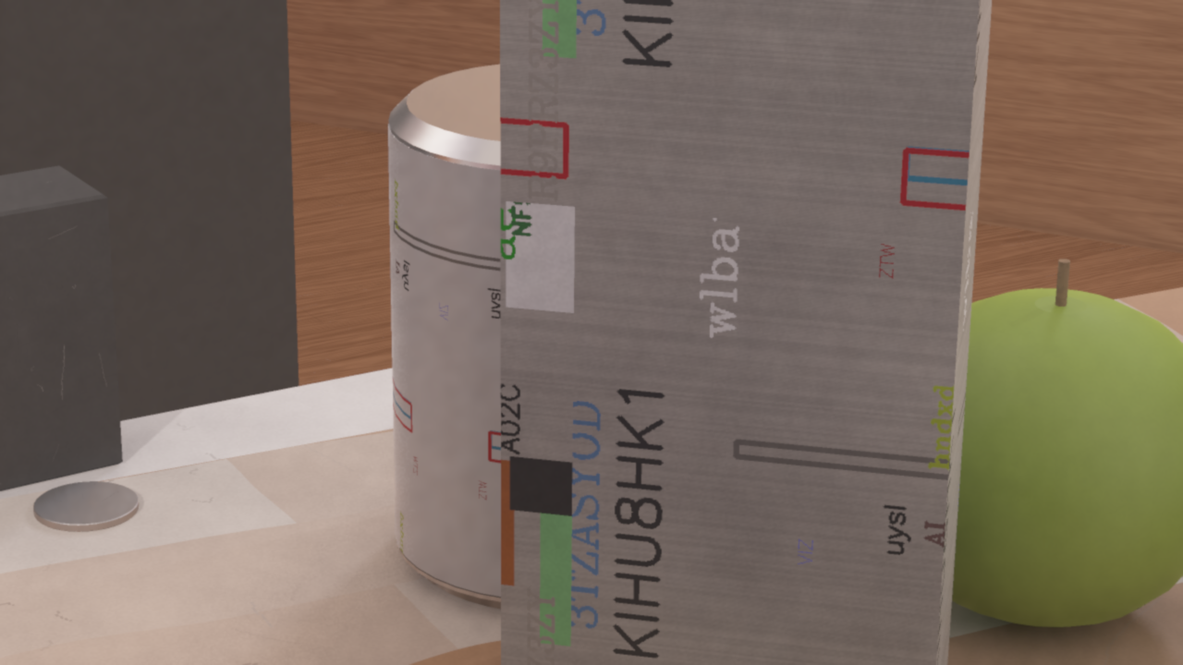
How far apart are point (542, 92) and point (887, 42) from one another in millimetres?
66

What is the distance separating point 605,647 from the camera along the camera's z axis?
1.763 feet

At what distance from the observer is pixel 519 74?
0.498 m

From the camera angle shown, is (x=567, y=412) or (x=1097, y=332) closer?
(x=567, y=412)

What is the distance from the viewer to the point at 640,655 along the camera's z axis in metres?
0.536

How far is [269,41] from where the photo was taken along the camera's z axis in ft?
3.413

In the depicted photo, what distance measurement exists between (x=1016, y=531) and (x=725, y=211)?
107 mm

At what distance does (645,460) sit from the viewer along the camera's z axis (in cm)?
52.1

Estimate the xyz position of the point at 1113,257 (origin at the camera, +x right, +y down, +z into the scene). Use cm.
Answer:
(63.2, -9.1, 320.7)

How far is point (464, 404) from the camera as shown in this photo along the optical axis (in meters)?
0.577

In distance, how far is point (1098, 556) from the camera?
0.555 metres

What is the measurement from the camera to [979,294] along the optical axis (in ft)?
10.108

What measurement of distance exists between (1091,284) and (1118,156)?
0.195m

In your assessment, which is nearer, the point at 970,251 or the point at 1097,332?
the point at 970,251

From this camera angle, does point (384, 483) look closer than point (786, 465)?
No

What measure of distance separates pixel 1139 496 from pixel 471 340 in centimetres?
14.5

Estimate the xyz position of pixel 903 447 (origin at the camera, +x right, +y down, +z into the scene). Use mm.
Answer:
(60, 22, 508)

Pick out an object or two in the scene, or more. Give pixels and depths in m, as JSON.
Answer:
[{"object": "coin", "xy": [86, 506], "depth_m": 0.640}]
